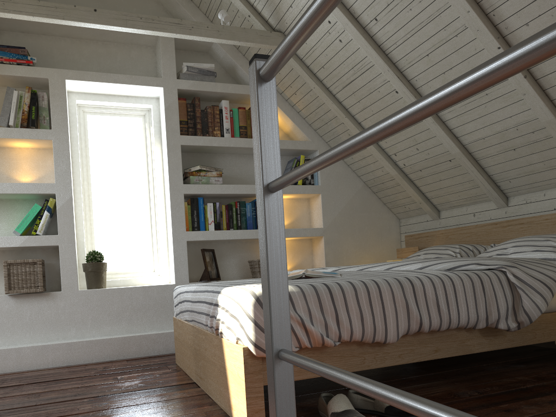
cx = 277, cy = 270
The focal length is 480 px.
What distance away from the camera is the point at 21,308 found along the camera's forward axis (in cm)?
287

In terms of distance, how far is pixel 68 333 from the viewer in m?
2.96

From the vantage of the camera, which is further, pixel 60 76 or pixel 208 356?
pixel 60 76

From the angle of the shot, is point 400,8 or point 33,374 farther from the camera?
point 33,374

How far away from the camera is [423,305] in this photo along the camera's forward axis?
5.44 ft

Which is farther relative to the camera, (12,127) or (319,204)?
(319,204)

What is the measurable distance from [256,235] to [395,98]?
1.30 meters

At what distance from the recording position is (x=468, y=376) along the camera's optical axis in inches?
79.6

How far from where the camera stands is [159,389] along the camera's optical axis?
7.07 feet

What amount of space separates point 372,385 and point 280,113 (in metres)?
3.33

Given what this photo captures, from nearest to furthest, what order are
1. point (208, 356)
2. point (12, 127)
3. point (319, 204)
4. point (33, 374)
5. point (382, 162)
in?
1. point (208, 356)
2. point (33, 374)
3. point (12, 127)
4. point (382, 162)
5. point (319, 204)

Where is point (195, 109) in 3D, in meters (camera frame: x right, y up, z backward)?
(-0.57, 1.12, -3.31)

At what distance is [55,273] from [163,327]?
0.79 meters

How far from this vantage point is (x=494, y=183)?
9.24ft

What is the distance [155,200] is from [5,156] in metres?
0.96

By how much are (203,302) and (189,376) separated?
1.90 ft

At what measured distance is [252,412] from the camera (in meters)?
1.48

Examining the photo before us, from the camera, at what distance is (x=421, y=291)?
1.66 m

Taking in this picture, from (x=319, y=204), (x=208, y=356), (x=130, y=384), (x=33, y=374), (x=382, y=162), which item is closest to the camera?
(x=208, y=356)

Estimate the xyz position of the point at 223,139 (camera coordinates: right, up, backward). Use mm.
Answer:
(-379, 917, -3350)

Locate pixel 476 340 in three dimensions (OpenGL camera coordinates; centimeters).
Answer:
(76, -27, -182)

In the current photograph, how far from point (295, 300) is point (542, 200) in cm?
188

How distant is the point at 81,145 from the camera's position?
10.8ft
